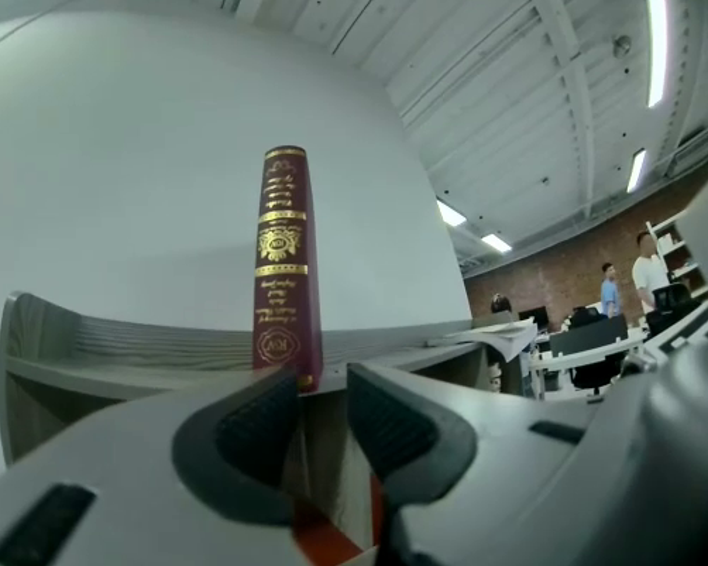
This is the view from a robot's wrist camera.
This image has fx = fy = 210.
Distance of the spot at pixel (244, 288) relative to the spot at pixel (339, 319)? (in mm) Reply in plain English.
My estimate is 170 millimeters.

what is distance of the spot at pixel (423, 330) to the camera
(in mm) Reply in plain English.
I'd estimate 482 millimeters.

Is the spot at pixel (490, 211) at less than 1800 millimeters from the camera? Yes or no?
No.

